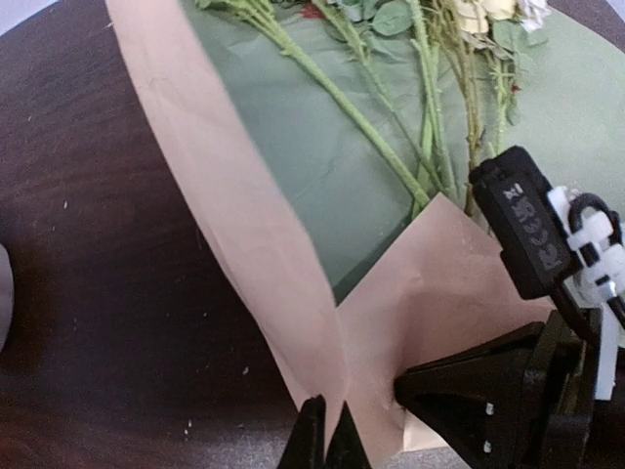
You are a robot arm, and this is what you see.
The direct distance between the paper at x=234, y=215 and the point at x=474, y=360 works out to 5.7 in.
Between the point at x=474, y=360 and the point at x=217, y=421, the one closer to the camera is the point at x=474, y=360.
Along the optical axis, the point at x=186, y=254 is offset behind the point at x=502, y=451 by 4.0 in.
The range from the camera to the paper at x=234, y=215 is 7.2 in.
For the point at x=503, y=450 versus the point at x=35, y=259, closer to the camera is the point at x=503, y=450.
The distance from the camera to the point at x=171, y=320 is 7.3 in.
